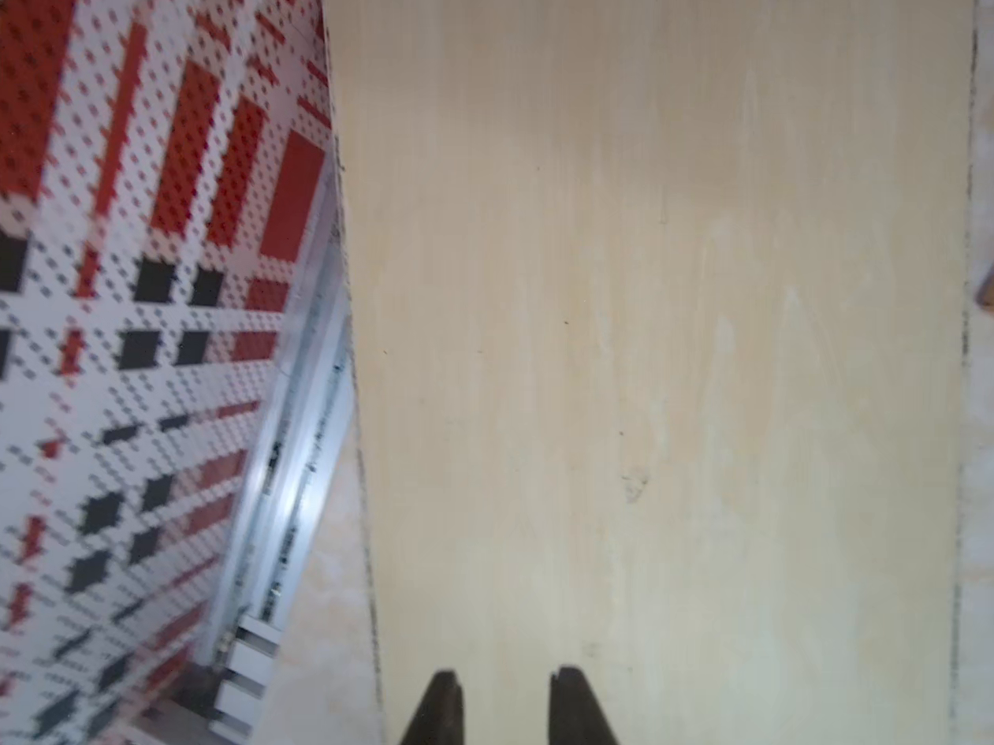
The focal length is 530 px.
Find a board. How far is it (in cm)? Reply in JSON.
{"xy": [653, 131], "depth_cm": 25.8}
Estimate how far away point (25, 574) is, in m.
0.230
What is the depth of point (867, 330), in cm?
25.0
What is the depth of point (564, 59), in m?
0.262
